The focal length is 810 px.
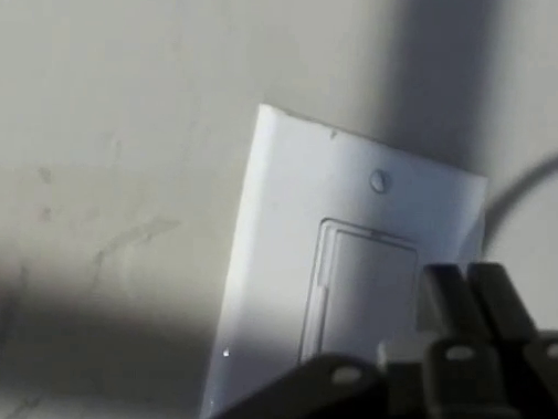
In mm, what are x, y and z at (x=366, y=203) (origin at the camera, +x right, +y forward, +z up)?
(26, 240, 2)

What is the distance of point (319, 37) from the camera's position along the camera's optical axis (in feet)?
0.809

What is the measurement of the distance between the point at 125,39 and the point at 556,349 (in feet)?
0.478

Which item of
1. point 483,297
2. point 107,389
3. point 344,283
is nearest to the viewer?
point 483,297

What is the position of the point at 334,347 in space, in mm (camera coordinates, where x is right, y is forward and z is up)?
(16, 226, -39)

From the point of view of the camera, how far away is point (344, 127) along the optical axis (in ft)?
0.800

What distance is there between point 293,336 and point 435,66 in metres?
0.102

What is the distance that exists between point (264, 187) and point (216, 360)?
1.97 inches

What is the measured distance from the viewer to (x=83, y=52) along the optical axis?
21.7cm

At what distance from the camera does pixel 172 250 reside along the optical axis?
217 mm

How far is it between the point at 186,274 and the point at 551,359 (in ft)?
0.379

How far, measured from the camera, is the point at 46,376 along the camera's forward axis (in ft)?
0.651

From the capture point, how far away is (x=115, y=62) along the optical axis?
0.723 feet

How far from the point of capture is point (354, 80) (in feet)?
0.816

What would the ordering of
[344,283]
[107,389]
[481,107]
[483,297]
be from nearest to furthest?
[483,297]
[107,389]
[344,283]
[481,107]

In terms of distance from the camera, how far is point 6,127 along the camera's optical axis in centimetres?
20.6

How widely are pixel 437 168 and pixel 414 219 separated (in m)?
0.019

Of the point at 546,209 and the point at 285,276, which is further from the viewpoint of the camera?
the point at 546,209

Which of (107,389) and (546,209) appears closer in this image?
(107,389)

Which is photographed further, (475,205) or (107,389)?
(475,205)

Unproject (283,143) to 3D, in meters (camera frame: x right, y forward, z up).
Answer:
(0.001, 0.233, 0.019)

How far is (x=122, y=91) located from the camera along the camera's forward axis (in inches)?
8.64

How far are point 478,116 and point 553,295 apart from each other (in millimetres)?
65
